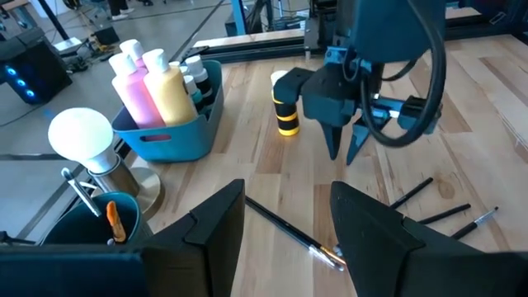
**Question:** Report fingertip-to-grey-blue bin at pixel (187, 145) range. No need to be exact.
**Answer:** about 310 mm

**Question:** The yellow bottle at pixel (163, 78), relative to the gripper: left side or right side?
**Answer:** left

**Question:** What vertical offset, in the gripper frame, lies between the yellow bottle at pixel (163, 78) and the gripper's approach axis? No need to be exact.
**Answer:** 26 mm up

